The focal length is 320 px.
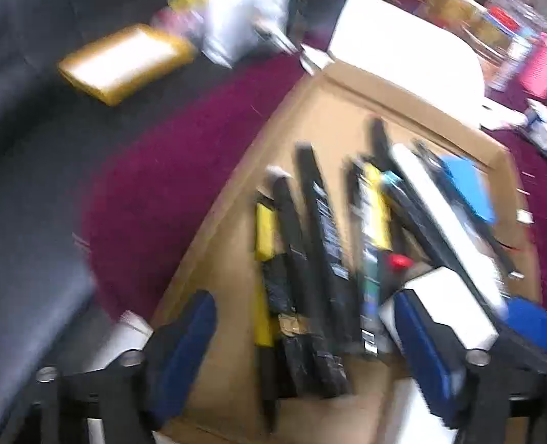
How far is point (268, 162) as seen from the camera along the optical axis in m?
0.196

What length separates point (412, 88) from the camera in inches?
10.79

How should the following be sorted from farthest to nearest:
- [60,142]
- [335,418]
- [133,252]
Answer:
[60,142] → [133,252] → [335,418]

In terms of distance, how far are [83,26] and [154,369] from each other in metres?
0.970

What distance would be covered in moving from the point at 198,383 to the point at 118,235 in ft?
0.331

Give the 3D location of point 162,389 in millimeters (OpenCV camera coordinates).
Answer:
(-29, 42, 68)

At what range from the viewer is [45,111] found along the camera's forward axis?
626mm

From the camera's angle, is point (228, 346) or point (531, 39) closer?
point (228, 346)

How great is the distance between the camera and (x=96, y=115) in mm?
634

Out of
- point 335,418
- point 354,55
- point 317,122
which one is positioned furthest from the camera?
point 354,55

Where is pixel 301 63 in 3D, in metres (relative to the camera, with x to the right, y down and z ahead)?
(0.026, -0.167, 0.303)

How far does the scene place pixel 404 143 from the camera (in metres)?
0.262

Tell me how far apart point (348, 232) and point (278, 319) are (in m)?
0.075

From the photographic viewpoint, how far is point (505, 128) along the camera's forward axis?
33.7 cm

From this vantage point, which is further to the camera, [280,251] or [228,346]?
[280,251]

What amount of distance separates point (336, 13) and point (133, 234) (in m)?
1.232

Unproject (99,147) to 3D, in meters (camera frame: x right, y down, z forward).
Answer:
(-0.376, -0.155, 0.593)

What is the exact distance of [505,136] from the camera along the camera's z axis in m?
0.327

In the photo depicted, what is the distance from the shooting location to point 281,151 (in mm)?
221

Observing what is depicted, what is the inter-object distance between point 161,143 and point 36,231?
440 millimetres

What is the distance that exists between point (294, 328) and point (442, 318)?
0.075 meters

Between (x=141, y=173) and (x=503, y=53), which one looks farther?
(x=503, y=53)

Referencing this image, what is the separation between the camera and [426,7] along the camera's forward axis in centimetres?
36.1
